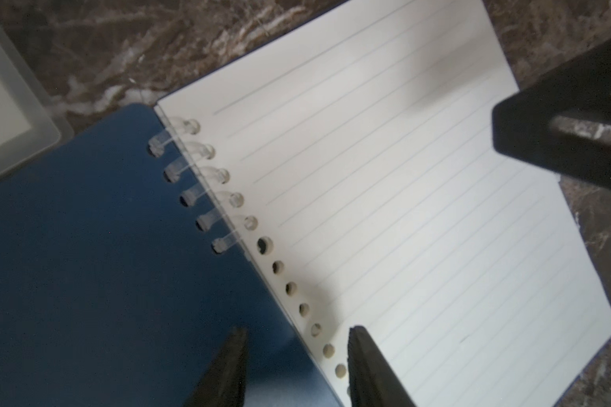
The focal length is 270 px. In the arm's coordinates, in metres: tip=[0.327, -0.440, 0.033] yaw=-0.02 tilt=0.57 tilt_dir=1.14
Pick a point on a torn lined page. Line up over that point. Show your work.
Torn lined page: pixel (424, 235)
Going straight down, the gripper lands at: (291, 330)
Gap right in the picture ≈ 0.062 m
Gap up in the picture ≈ 0.032 m
Picture right, in the arm's axes = (cos(yaw), sin(yaw)) = (cos(-0.02), sin(-0.02)) = (1.000, -0.020)
Picture up, in the arm's axes = (-sin(yaw), cos(yaw)) = (0.020, 1.000)
Move = gap right × picture right + gap up × picture up = 0.062 × (1.000, -0.020) + 0.032 × (0.020, 1.000) = (0.063, 0.031) m
Goal = tip + move = (0.327, -0.440) + (0.063, 0.031) = (0.390, -0.409) m
Distance to move = √(0.063² + 0.031²) = 0.070 m
Already lined up (within 0.02 m)? 0.070 ≥ 0.02, so no
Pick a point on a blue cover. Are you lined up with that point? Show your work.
Blue cover: pixel (82, 299)
Going straight down, the gripper lands at: (291, 330)
Gap right in the picture ≈ -0.070 m
Gap up in the picture ≈ 0.017 m
Picture right, in the arm's axes = (cos(yaw), sin(yaw)) = (cos(-0.02), sin(-0.02)) = (1.000, -0.020)
Picture up, in the arm's axes = (-sin(yaw), cos(yaw)) = (0.020, 1.000)
Move = gap right × picture right + gap up × picture up = -0.070 × (1.000, -0.020) + 0.017 × (0.020, 1.000) = (-0.070, 0.018) m
Goal = tip + move = (0.327, -0.440) + (-0.070, 0.018) = (0.257, -0.422) m
Distance to move = √((-0.070)² + 0.018²) = 0.072 m
Lined up (within 0.02 m)? 0.072 ≥ 0.02, so no
